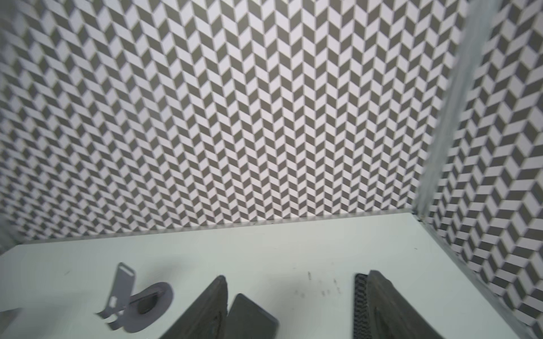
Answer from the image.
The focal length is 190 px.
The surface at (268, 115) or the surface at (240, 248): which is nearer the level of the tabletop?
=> The surface at (240, 248)
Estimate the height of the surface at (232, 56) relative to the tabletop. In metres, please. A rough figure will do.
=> Approx. 0.39 m
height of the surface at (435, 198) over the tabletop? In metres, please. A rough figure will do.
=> Approx. 0.07 m
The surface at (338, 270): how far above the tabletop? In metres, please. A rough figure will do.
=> Approx. 0.00 m
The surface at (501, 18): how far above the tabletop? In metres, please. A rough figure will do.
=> Approx. 0.43 m
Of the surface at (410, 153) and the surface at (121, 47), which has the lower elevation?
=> The surface at (410, 153)
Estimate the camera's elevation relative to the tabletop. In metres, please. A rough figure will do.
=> Approx. 0.37 m
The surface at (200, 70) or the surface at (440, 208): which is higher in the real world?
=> The surface at (200, 70)
